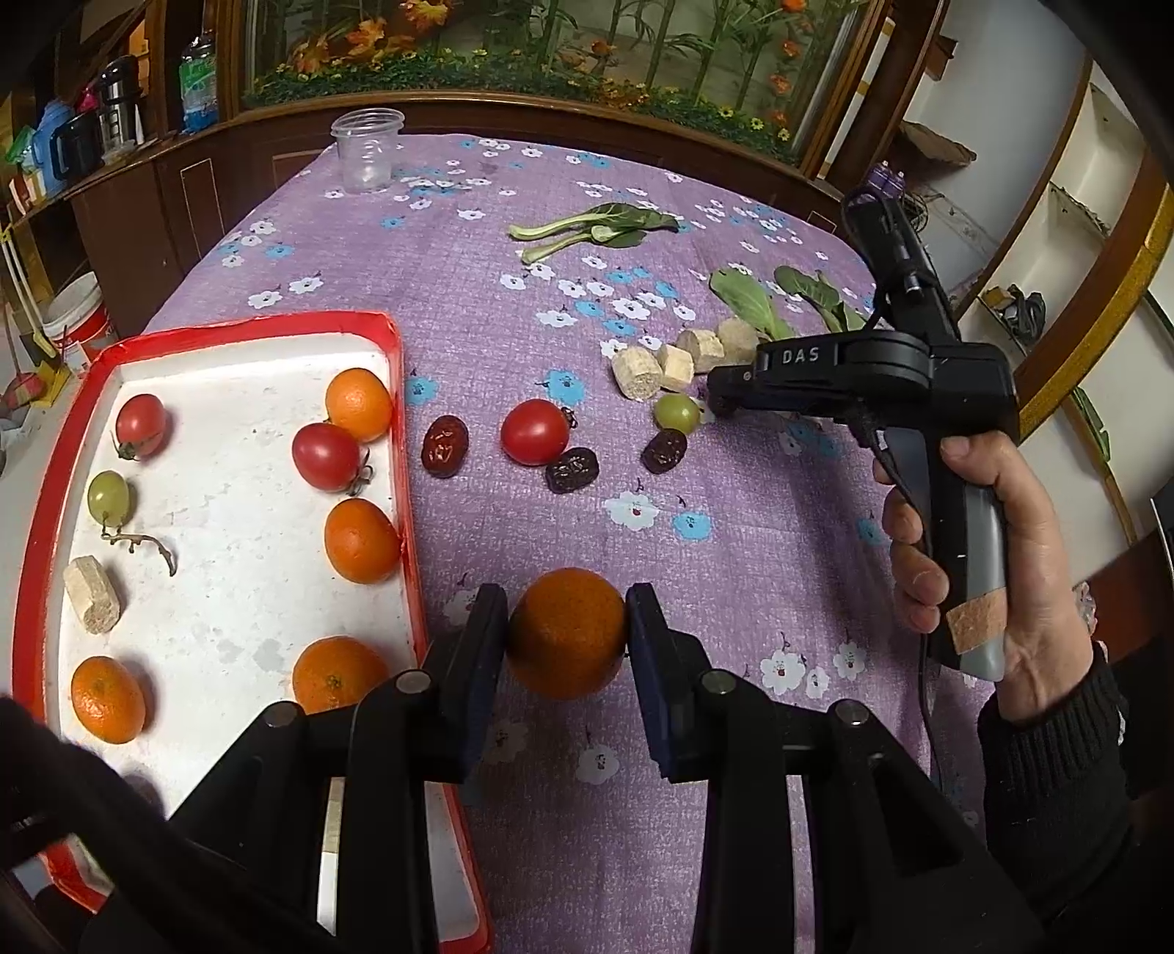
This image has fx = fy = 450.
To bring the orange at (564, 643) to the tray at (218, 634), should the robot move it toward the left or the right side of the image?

left

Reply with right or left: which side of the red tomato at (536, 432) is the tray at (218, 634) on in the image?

left

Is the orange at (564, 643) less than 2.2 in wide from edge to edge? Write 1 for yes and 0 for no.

1

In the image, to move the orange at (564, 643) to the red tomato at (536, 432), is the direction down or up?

up

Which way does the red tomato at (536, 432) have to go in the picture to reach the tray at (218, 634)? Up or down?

down

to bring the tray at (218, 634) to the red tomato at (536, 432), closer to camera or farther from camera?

farther

